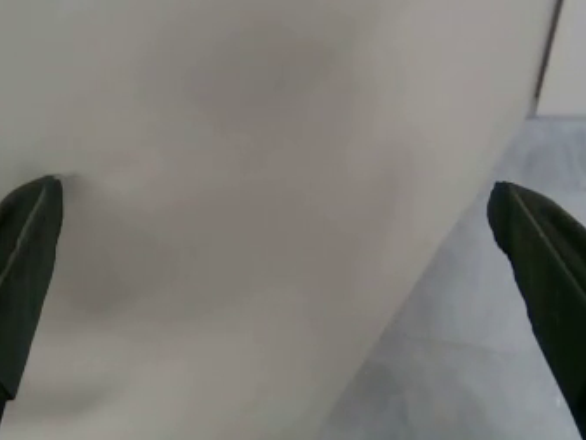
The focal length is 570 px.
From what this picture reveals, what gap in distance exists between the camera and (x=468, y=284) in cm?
65.6

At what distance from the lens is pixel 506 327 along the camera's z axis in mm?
627

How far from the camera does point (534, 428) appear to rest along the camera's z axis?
0.59 metres

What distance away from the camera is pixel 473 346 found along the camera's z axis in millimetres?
631

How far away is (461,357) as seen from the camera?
24.84 inches

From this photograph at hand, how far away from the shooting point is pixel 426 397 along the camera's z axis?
627mm

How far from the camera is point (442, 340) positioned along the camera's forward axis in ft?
2.11

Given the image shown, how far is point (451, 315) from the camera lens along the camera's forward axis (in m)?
0.65

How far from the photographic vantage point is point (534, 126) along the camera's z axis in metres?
0.69
